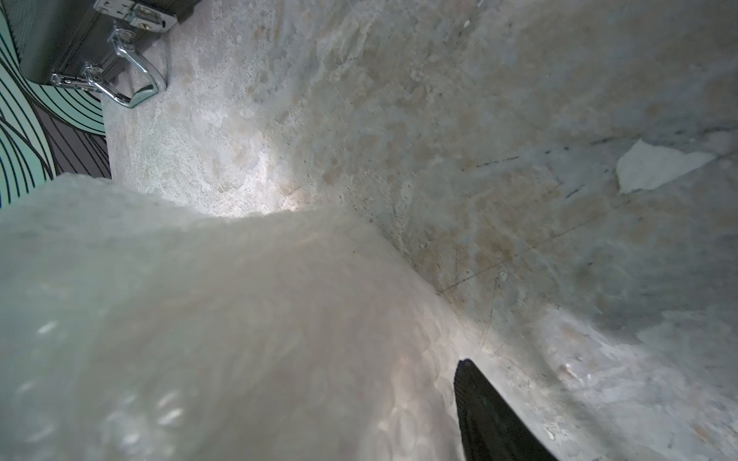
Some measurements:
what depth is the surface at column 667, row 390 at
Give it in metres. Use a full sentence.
The surface at column 667, row 390 lies at roughly 0.093 m from the camera.
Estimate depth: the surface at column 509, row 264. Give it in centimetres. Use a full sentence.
The surface at column 509, row 264 is at a depth of 11.3 cm.
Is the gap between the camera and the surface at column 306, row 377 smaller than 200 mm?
Yes
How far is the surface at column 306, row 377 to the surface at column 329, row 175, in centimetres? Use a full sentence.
The Euclidean distance from the surface at column 306, row 377 to the surface at column 329, row 175 measures 10.6 cm.
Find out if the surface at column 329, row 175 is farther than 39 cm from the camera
No
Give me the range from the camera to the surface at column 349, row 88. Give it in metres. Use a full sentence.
In this image, the depth of the surface at column 349, row 88 is roughly 0.140 m.
